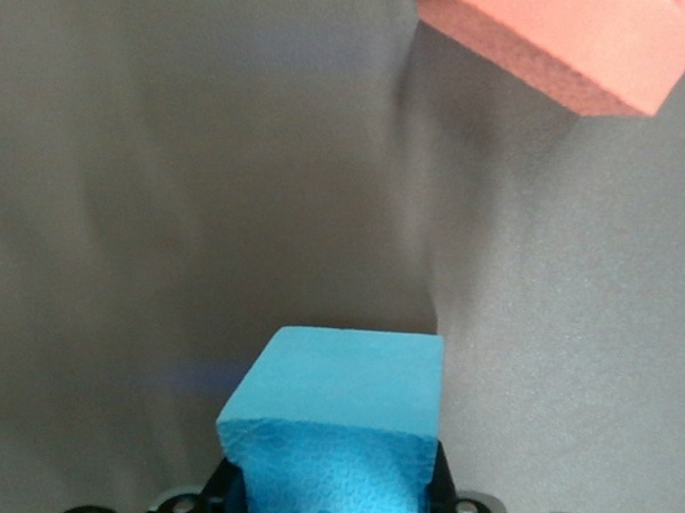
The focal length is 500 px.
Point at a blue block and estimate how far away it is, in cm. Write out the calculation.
Location: (327, 425)
Edges: (227, 456), (432, 469)
Apparent span = sqrt((432 - 227)^2 + (469 - 456)^2) = 205 px
Real span: about 5.4 cm
Depth = focal length * real span / apparent span = 500 * 5.4 / 205 = 13.2 cm
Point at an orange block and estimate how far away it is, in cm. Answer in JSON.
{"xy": [605, 44], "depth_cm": 9.6}
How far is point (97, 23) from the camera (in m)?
0.164
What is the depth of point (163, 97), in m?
0.169
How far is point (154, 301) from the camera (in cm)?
19.5
